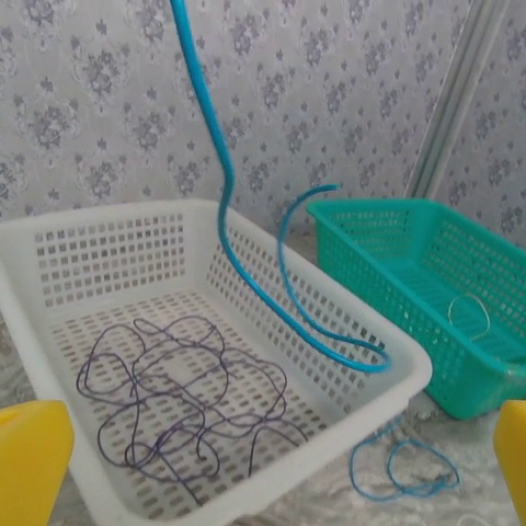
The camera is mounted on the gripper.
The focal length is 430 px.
After a quarter turn to the right, which edge would the white basket at pixel (19, 236) be closer to, the top or bottom?
top

Which side, right or left, should the arm veer to avoid clipping the white basket at pixel (19, 236)?
right

